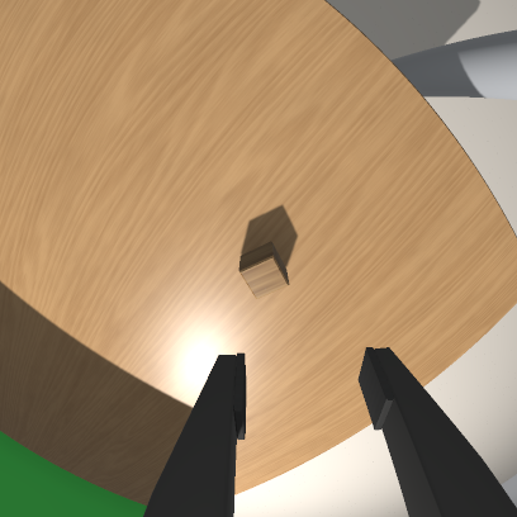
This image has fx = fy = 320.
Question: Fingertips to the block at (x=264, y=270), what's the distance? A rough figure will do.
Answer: ~17 cm

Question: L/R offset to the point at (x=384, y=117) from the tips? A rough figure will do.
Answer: right 9 cm

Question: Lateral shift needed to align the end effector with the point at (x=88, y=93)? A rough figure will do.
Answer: left 16 cm

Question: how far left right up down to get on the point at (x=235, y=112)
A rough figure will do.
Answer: left 3 cm; up 8 cm

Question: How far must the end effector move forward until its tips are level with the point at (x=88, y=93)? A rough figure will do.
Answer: ~19 cm

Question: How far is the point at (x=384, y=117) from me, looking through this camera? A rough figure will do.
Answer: ~25 cm

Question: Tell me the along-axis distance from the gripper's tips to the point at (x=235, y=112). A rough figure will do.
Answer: ~19 cm

